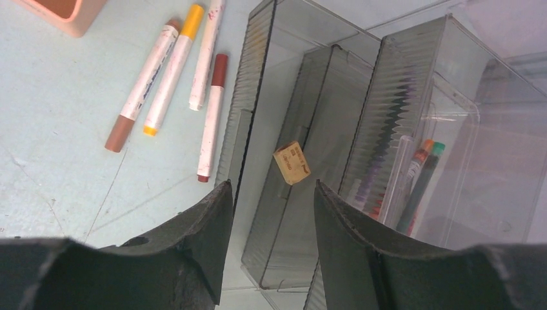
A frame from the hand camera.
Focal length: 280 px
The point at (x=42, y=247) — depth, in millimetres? 33mm
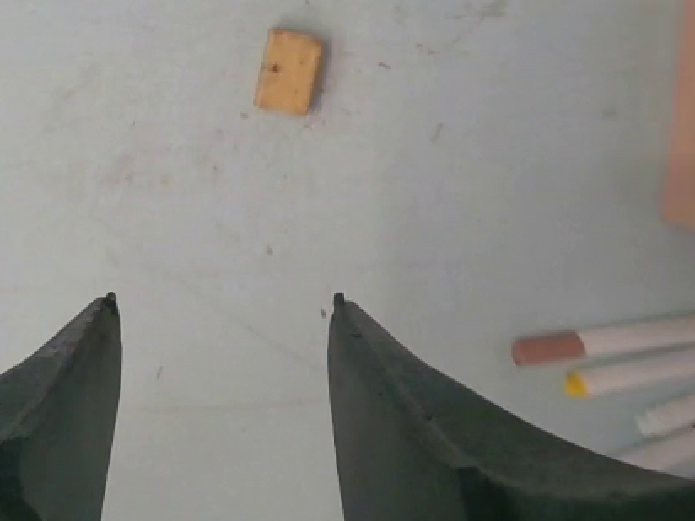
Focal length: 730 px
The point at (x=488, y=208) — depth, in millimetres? 340mm
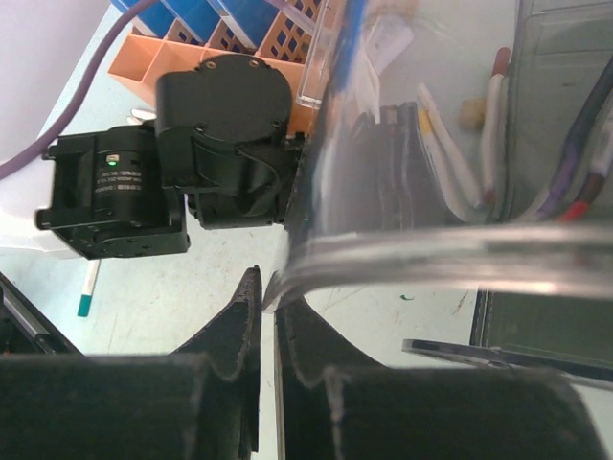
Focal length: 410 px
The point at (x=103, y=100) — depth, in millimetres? 682mm
